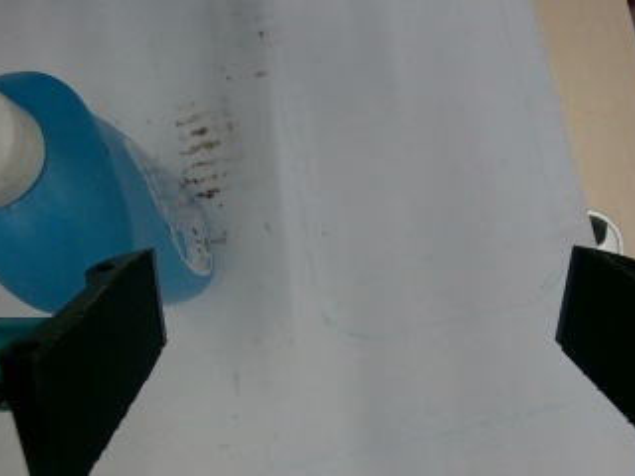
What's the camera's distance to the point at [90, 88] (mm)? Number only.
306
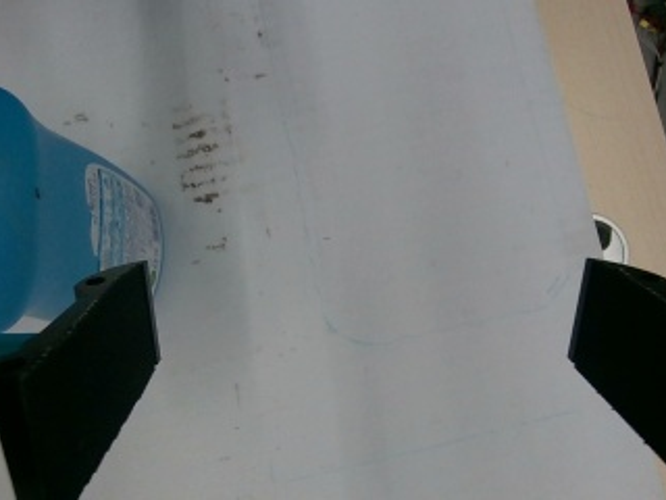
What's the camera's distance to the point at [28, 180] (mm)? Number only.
139
